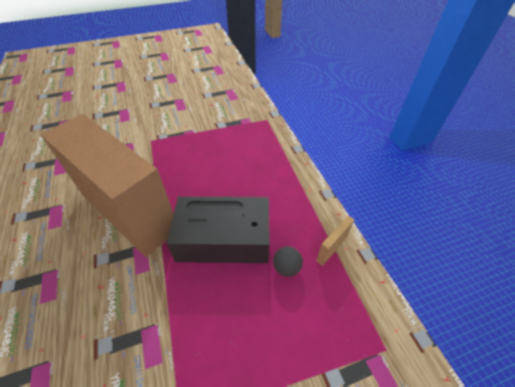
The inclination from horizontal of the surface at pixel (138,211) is 90 deg.
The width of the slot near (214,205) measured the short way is 0.025 metres.
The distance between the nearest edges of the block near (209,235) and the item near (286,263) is 0.009 metres.
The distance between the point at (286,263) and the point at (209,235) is 0.150 metres.
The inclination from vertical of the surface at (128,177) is 90 deg.
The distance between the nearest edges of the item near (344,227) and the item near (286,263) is 0.034 metres.
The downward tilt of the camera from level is 50 deg.
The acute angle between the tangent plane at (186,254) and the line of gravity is 0 deg.
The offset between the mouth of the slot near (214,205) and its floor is 0.005 metres.
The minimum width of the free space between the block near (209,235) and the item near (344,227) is 0.096 metres.
